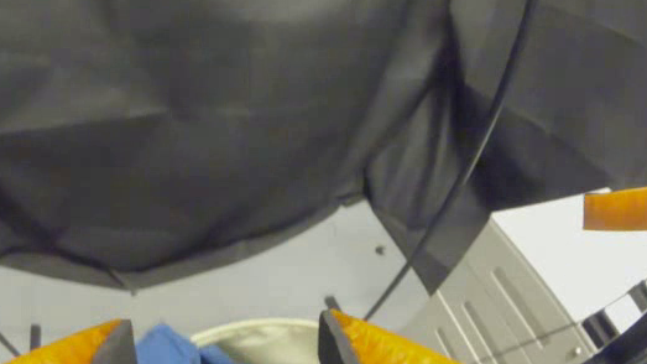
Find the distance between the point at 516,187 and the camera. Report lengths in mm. 1326 mm.
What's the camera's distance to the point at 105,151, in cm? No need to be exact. 106 cm.
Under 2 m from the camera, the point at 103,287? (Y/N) Y.
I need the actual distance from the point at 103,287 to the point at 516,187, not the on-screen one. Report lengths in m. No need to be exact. 1.56 m.
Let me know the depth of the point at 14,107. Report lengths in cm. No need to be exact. 84 cm.
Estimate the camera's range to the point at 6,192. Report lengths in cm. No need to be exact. 99 cm.
